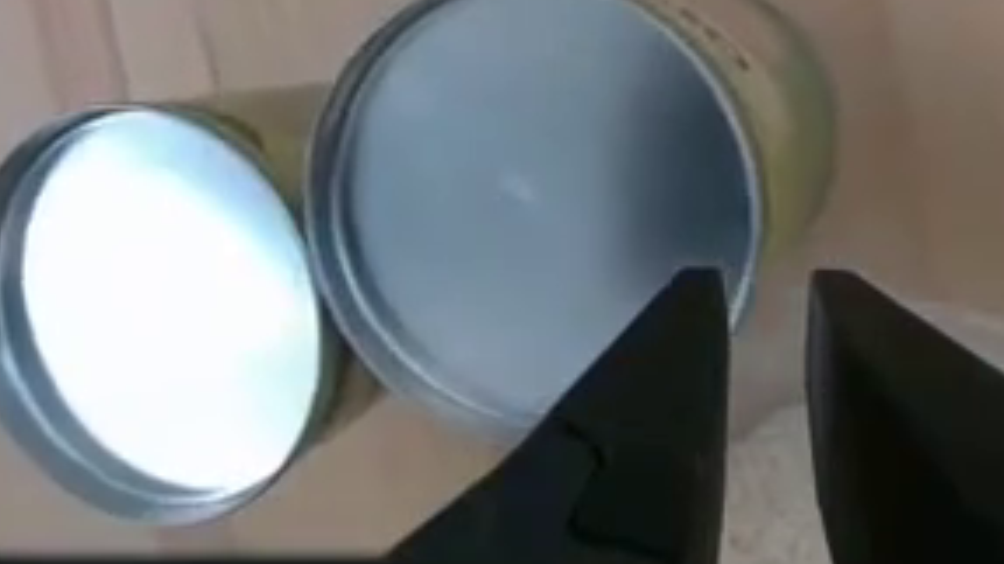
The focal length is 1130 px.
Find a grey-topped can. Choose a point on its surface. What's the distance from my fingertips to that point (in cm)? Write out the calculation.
Where the fingertips would meet: pixel (783, 316), depth ≈ 10.9 cm
Grey-topped can: pixel (169, 373), depth ≈ 17.9 cm
Forward = object depth − fingertip depth = 17.9 − 10.9 = 7.0 cm
Right of the fingertips ≈ -9.1 cm
Down from the fingertips ≈ 2.1 cm
Straight-line distance = √(forward² + right² + down²) = √(7.0² + (-9.1)² + 2.1²) = 11.7 cm
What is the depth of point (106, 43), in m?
0.286
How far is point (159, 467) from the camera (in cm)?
18.2
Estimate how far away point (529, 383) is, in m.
0.140
